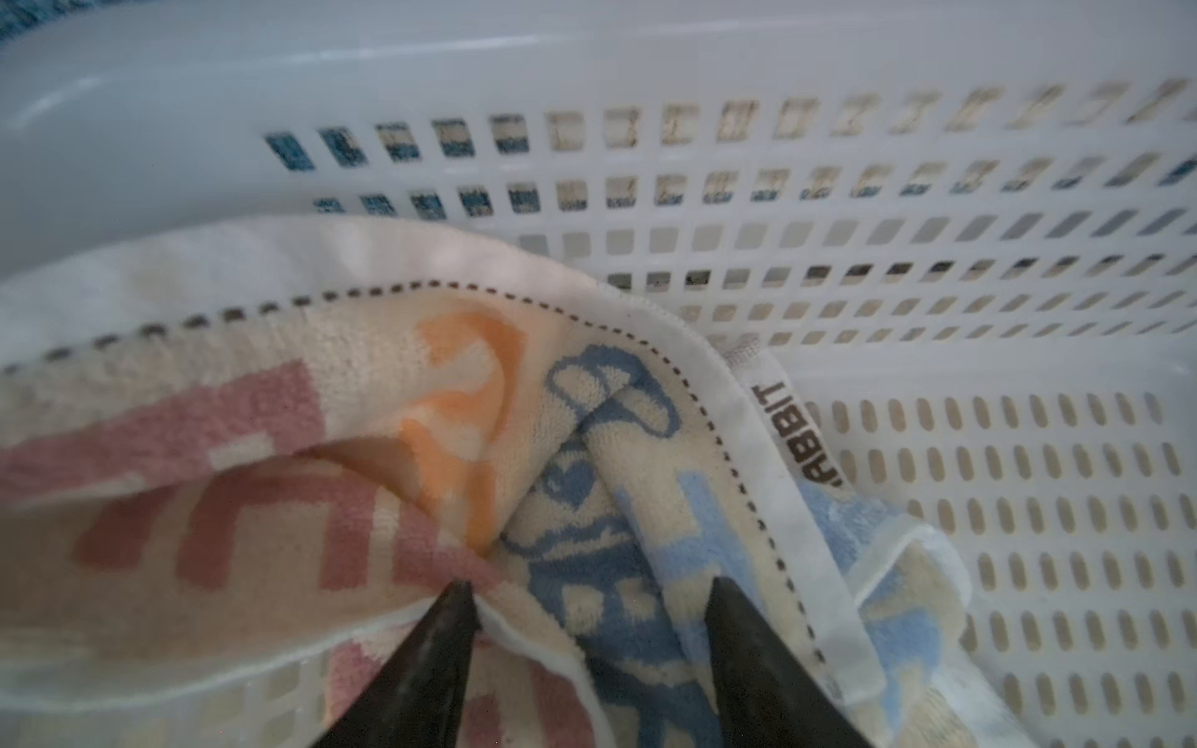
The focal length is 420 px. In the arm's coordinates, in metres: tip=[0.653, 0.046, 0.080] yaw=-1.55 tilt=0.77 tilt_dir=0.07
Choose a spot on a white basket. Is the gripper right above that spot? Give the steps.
White basket: pixel (971, 466)
Going straight down, the gripper lands at: (590, 595)
Error right in the image ≈ 0.128 m
Error up in the image ≈ 0.031 m
Image right, in the arm's axes = (cos(yaw), sin(yaw)) = (cos(-1.55), sin(-1.55)) = (0.021, -1.000)
Image up, in the arm's axes = (-sin(yaw), cos(yaw)) = (1.000, 0.021)
Move = error right × image right + error up × image up = 0.128 × (0.021, -1.000) + 0.031 × (1.000, 0.021) = (0.034, -0.127) m
New position = tip + move = (0.653, 0.046) + (0.034, -0.127) = (0.687, -0.081) m
Length of the move = √(0.034² + (-0.127)²) = 0.131 m
Lined up (within 0.02 m)? 0.131 ≥ 0.02, so no
